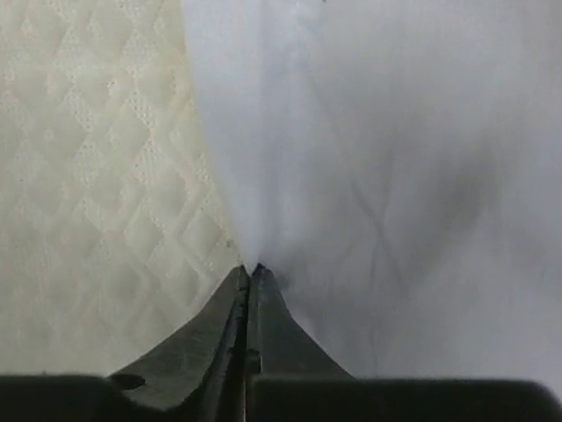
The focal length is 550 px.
Need depth of point (232, 46) from the camera. Round it.
~13 cm

Point (275, 153) is how far from point (243, 178)? Round it.
~1 cm

Need depth of point (380, 152) from the camera. Round it.
~14 cm

Camera distance of point (275, 153)? Round it.
~14 cm

How far away does point (215, 78) sit from the point where this was shot? Round it.
~13 cm

Measure the straight-line distance from point (380, 152) to point (232, 46). Round it.
~4 cm

